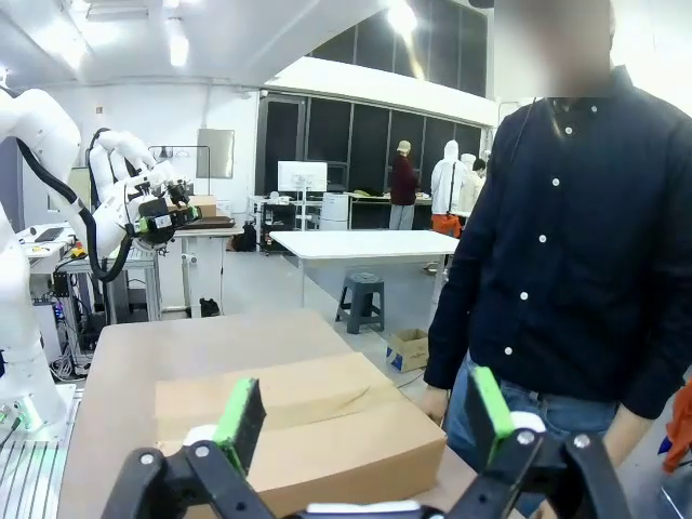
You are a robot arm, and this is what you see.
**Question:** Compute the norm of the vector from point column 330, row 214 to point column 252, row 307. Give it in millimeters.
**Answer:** Roughly 2245 mm.

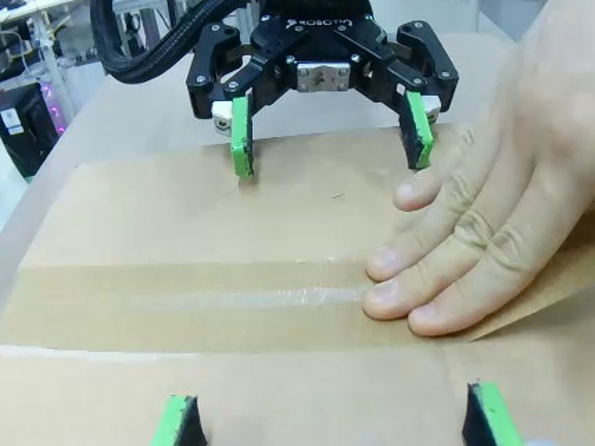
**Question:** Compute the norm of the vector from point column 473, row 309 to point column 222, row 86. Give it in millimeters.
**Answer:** Roughly 175 mm.

